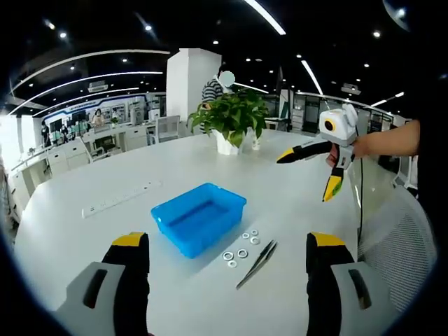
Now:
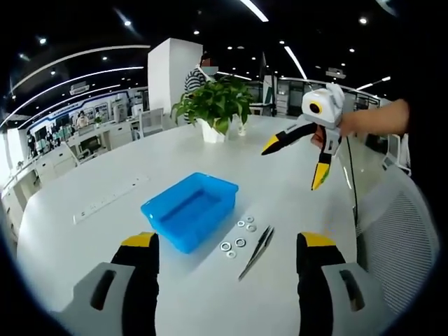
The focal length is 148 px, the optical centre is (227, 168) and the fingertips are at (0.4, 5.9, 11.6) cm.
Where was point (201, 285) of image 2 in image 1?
[200, 290]
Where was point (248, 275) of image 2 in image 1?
[246, 284]
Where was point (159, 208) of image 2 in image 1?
[168, 213]
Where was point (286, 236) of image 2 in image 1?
[290, 249]
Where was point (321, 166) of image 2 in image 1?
[333, 178]
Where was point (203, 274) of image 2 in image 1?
[204, 279]
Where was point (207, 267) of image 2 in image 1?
[209, 274]
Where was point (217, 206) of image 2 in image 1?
[225, 216]
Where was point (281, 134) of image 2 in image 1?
[297, 148]
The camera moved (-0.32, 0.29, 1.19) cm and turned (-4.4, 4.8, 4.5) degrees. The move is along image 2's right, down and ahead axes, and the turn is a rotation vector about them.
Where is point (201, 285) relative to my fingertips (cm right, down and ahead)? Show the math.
Same point in image 1: (200, 290)
Lens distortion: too large to triangulate
Estimated depth ≈ 16.0 cm
Right of the camera ≈ -3.7 cm
Down from the camera ≈ 16.8 cm
Offset = (right, down, depth) - fingertips = (-3.7, 16.8, 16.0) - (0.4, 5.9, 11.6) = (-4.1, 10.9, 4.4) cm
Would the fingertips close on that exact spot? no
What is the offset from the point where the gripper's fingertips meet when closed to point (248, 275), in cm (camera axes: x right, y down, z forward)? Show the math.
Same point in image 1: (246, 284)
Lens distortion: too large to triangulate
Estimated depth ≈ 17.6 cm
Right of the camera ≈ 3.1 cm
Down from the camera ≈ 15.8 cm
Offset = (right, down, depth) - fingertips = (3.1, 15.8, 17.6) - (0.4, 5.9, 11.6) = (2.7, 9.9, 6.0) cm
Would the fingertips close on that exact spot? no
